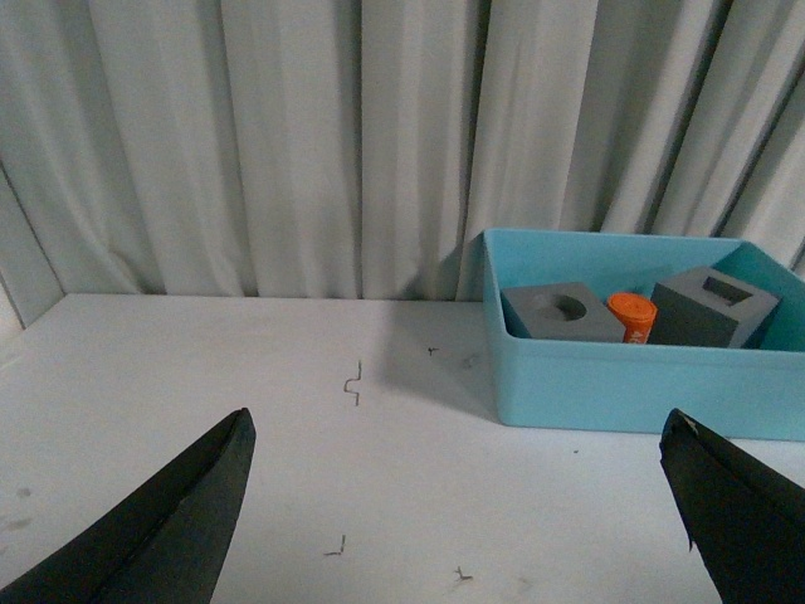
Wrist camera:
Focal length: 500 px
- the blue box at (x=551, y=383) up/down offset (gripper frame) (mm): 194 down
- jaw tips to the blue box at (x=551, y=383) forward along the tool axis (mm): 255
